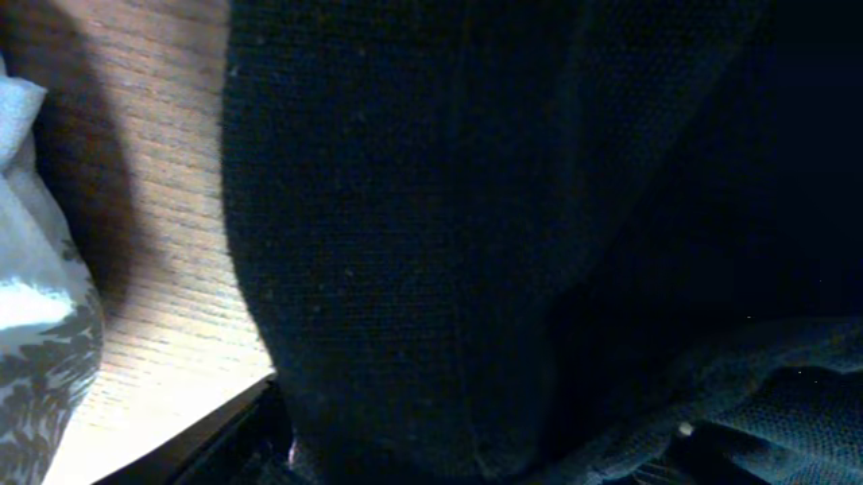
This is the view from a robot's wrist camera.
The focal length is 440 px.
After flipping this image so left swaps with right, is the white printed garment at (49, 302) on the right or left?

right

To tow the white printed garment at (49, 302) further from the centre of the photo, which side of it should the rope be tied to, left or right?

left

